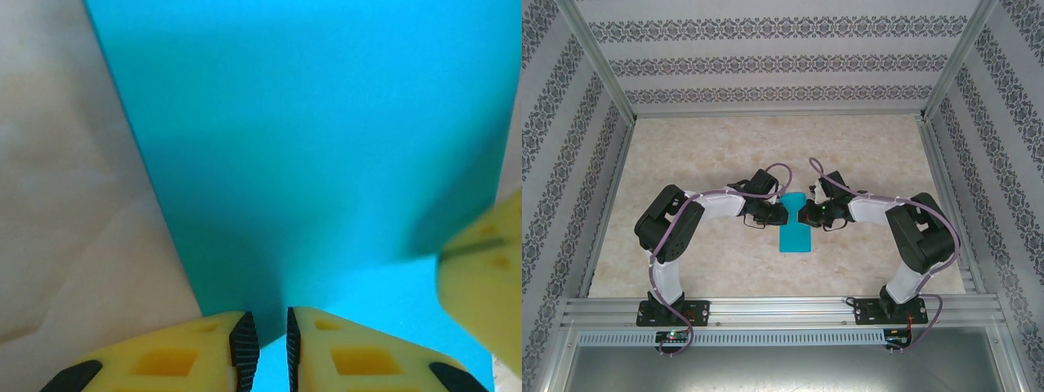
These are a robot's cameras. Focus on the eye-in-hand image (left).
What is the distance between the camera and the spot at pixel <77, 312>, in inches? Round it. 3 inches.
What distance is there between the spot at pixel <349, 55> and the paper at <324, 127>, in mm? 18 millimeters.
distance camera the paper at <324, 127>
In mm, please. 89 millimeters.
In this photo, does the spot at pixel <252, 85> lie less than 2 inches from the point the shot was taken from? No.
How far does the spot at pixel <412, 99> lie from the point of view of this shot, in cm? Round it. 10 centimeters.
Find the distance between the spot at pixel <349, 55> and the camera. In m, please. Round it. 0.09 meters.
